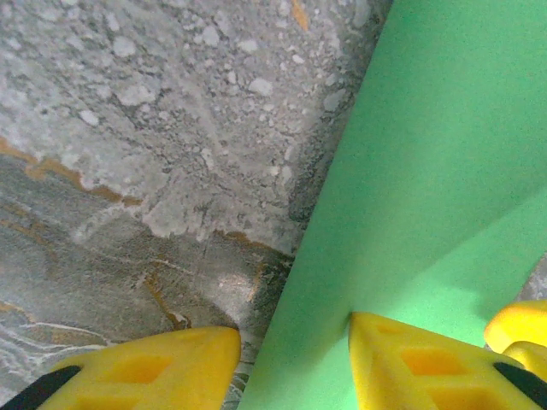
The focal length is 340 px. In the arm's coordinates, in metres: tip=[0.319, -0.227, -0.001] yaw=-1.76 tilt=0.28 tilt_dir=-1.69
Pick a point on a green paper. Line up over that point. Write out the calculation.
Green paper: at (426, 237)
Where the gripper would land: (282, 331)
Error right in the picture ~ 0.041 m
Error up in the picture ~ 0.023 m
Picture right, in the arm's axes = (cos(yaw), sin(yaw)) = (cos(-1.76), sin(-1.76)) = (-0.188, -0.982)
Picture up, in the arm's axes = (-sin(yaw), cos(yaw)) = (0.982, -0.188)
Move = error right * picture right + error up * picture up = 0.041 * (-0.188, -0.982) + 0.023 * (0.982, -0.188) = (0.015, -0.045) m
New position = tip + move = (0.319, -0.227) + (0.015, -0.045) = (0.334, -0.272) m
Length of the move = sqrt(0.015**2 + (-0.045)**2) = 0.047 m
Lined up to begin with (within 0.02 m)? 0.047 >= 0.02, so no
